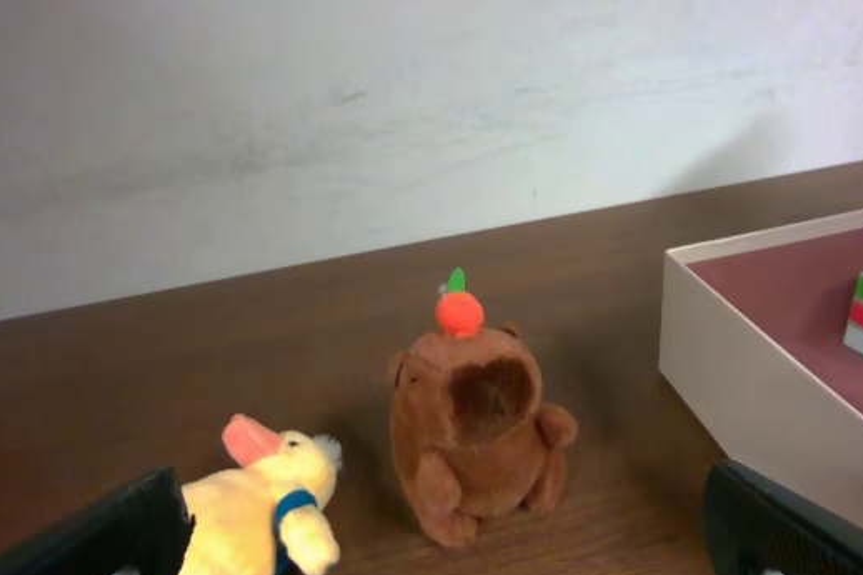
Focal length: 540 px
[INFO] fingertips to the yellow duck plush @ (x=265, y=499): 0.202 m.
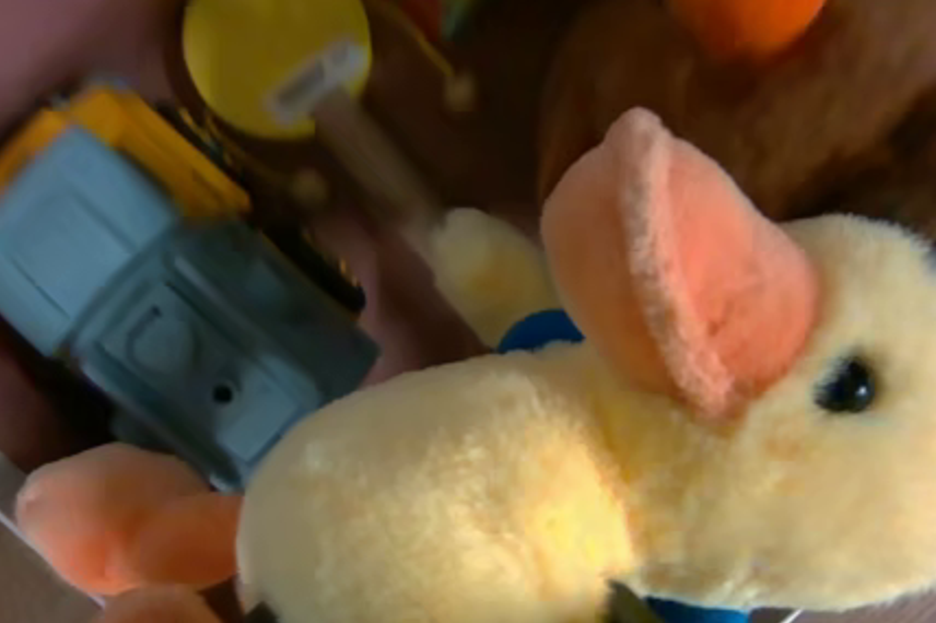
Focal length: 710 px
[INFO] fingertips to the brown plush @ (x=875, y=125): 0.094 m.
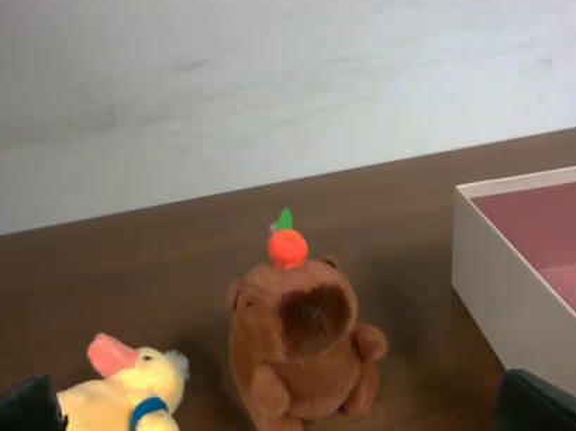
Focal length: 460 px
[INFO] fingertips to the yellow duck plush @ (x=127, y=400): 0.206 m.
